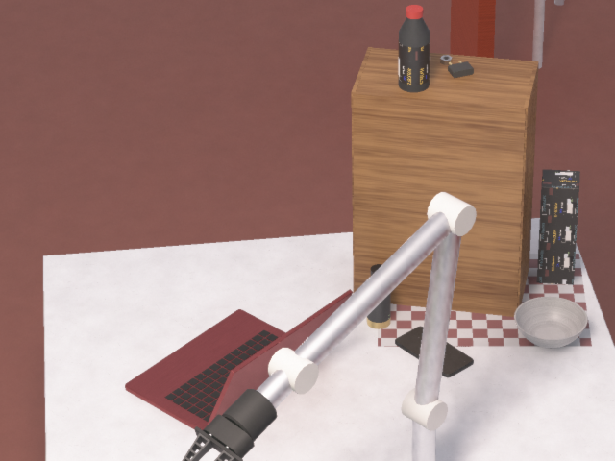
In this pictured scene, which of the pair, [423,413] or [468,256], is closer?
[423,413]

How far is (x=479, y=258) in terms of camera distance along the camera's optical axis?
4.066 meters

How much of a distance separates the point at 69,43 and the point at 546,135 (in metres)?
1.427

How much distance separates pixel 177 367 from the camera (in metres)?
3.998

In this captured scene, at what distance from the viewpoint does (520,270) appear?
4.066 metres

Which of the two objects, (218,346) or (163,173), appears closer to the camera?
(218,346)

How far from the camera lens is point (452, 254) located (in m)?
3.473

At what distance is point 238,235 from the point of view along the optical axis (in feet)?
17.961

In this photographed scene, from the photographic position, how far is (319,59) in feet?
20.340

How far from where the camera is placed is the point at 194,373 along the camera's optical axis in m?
3.983

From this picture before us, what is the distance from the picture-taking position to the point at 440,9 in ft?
21.092

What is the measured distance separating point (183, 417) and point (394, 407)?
376mm

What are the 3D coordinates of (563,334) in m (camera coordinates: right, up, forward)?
(0.475, -0.193, 4.069)

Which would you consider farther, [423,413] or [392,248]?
[392,248]

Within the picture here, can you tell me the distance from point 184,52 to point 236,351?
2.344 meters

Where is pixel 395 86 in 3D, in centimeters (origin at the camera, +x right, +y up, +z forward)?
(15.8, 25.8, 393.9)

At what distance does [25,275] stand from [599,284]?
1391 millimetres
